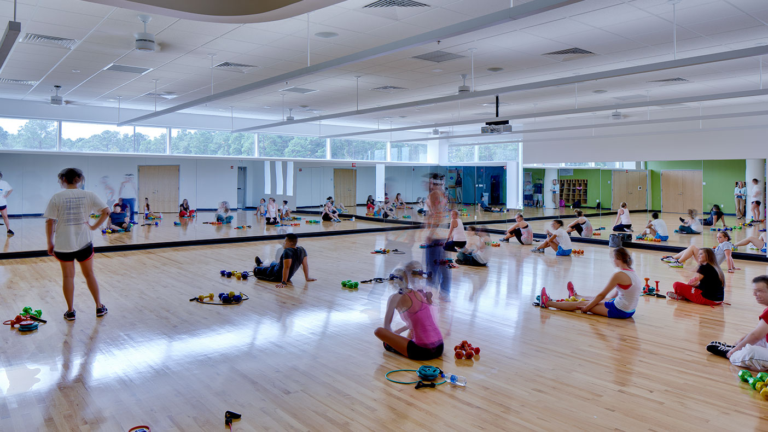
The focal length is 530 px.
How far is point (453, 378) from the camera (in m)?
4.01
